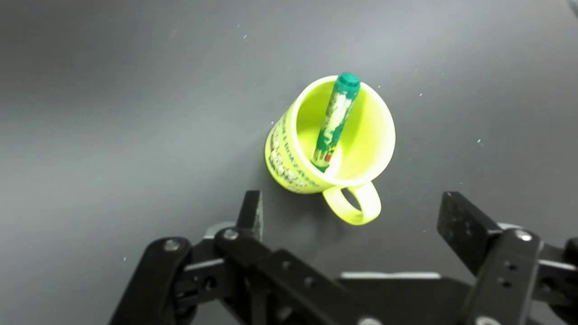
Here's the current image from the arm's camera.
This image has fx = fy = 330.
Q1. Along the viewing direction, how far away is the yellow-green cup at pixel (x=282, y=151)?
Options: 4.3 cm | 7.8 cm | 26.3 cm | 14.4 cm
A1. 26.3 cm

Q2. For this image, determine the depth of pixel (x=462, y=228).
Options: 13.9 cm | 106.1 cm | 53.9 cm | 27.4 cm
A2. 13.9 cm

Q3. In this picture, how far from the camera is the short green marker at pixel (x=337, y=117)?
Options: 41.7 cm | 24.9 cm | 14.9 cm
A3. 24.9 cm

Q4. Pixel (x=555, y=20) and pixel (x=471, y=77): which one is nearer to the camera?
Options: pixel (x=471, y=77) | pixel (x=555, y=20)
A4. pixel (x=471, y=77)

Q5. What's the camera depth reading for pixel (x=264, y=128)?
Options: 33.0 cm | 15.4 cm
A5. 33.0 cm

Q6. How far away does pixel (x=523, y=129) sit from the point where this was shot?
Options: 75.2 cm | 43.5 cm | 25.1 cm
A6. 43.5 cm

Q7. distance camera pixel (x=410, y=160)
Options: 13.9 cm | 37.5 cm | 22.8 cm
A7. 37.5 cm

